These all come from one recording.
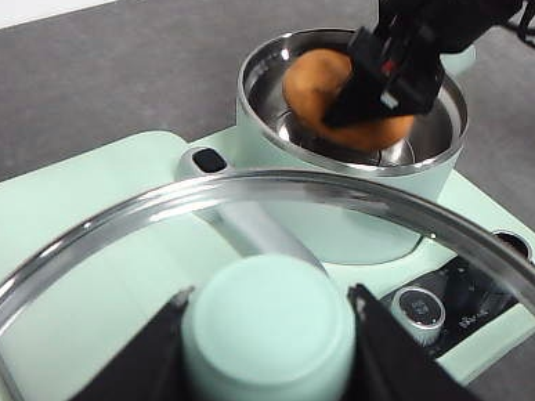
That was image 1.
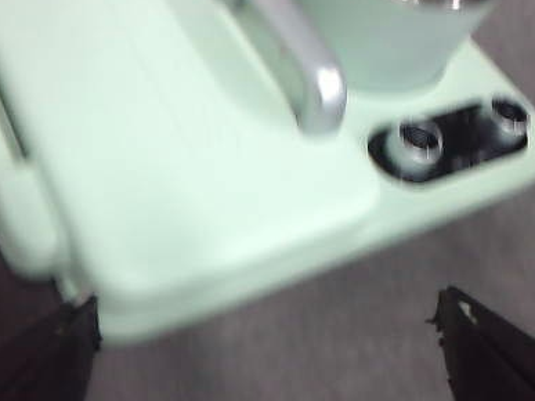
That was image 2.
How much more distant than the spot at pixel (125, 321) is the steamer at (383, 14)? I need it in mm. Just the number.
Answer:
68
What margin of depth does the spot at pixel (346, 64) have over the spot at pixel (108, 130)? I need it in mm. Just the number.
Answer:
86
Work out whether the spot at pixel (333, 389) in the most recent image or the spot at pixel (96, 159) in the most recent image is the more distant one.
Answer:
spot at pixel (333, 389) in the most recent image
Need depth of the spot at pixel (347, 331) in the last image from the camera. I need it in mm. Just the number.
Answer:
386
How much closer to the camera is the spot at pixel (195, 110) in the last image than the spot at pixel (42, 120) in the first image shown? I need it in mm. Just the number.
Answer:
245
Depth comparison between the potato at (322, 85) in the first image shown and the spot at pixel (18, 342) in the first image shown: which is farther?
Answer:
potato at (322, 85) in the first image shown
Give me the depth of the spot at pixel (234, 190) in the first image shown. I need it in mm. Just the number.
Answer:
183
